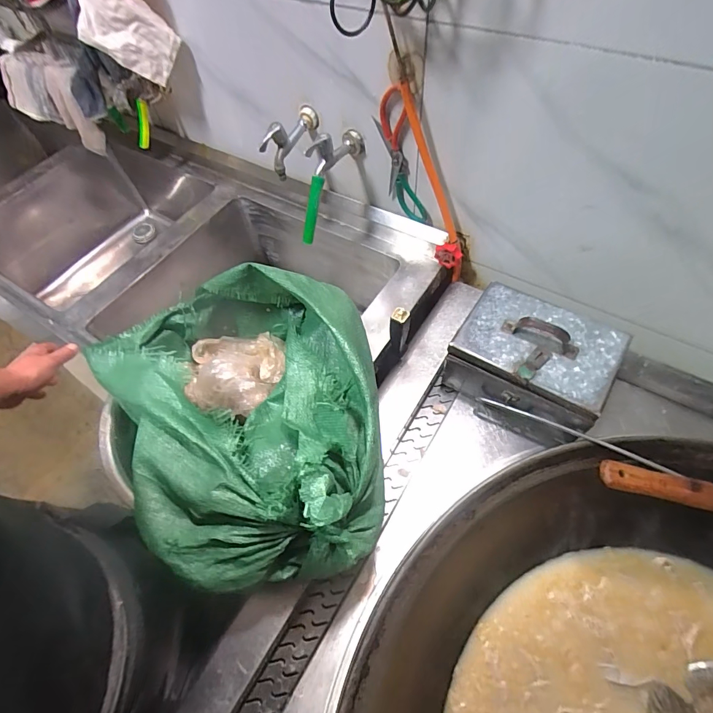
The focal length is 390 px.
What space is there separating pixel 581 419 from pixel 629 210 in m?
0.324

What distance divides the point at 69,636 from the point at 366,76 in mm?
866

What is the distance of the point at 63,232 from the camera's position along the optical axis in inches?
51.37

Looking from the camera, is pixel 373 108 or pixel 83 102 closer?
pixel 373 108

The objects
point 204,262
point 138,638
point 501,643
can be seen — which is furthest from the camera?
point 204,262

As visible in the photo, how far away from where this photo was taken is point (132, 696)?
37.5 centimetres

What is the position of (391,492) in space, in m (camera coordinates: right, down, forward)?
(0.061, 0.234, 0.676)

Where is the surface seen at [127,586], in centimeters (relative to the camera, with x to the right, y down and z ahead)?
(-23.2, 23.4, 39.8)

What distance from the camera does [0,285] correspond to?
3.024 feet

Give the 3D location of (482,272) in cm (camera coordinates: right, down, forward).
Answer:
(27.4, -18.2, 85.3)

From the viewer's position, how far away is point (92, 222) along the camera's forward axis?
54.37 inches

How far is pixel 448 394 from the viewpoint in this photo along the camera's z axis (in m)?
0.765

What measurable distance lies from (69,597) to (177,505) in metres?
0.171

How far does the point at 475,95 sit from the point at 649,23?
217mm

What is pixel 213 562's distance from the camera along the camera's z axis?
0.474 meters

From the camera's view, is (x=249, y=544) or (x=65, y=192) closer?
(x=249, y=544)

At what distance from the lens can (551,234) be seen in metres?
0.696

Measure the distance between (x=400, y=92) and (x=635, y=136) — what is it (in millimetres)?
347

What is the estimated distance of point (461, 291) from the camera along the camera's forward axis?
834 mm

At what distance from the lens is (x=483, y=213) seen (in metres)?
0.751

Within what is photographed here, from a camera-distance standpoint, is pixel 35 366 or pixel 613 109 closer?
pixel 613 109

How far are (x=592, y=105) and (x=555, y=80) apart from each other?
0.060 meters

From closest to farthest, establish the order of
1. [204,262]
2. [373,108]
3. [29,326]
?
1. [373,108]
2. [204,262]
3. [29,326]
